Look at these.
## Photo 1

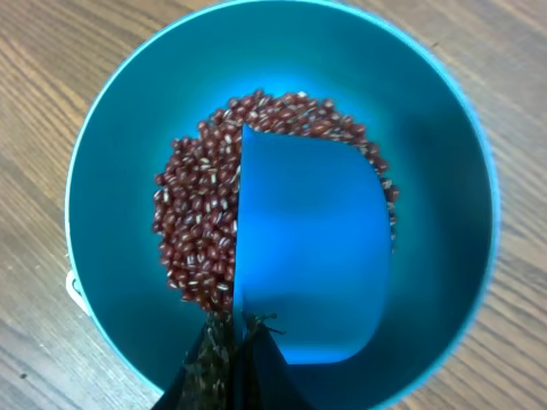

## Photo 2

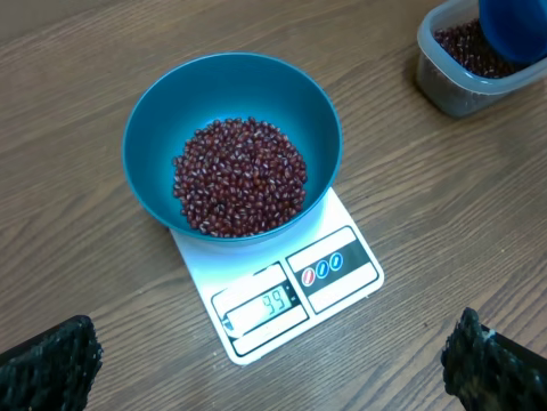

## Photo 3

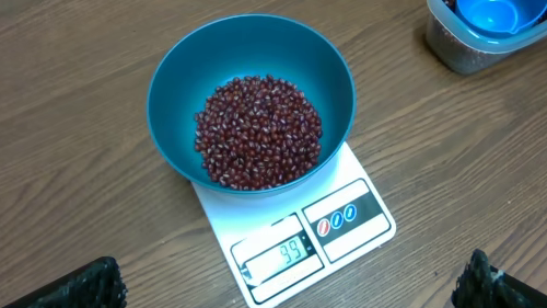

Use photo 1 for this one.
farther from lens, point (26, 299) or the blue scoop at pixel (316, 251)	point (26, 299)
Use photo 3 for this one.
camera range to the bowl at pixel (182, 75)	329 millimetres
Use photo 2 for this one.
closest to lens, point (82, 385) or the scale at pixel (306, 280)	point (82, 385)
